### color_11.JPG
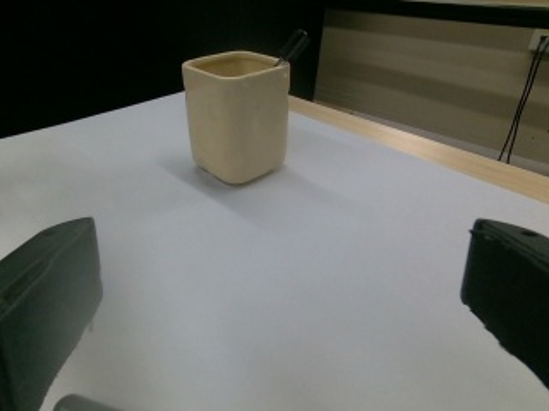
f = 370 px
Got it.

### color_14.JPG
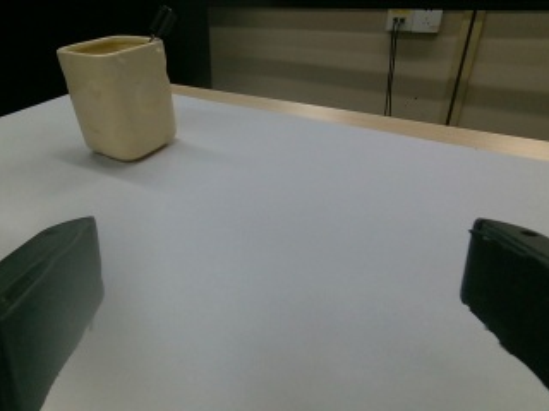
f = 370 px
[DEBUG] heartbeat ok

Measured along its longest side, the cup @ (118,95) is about 5 inches.
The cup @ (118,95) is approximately 4 inches in width.
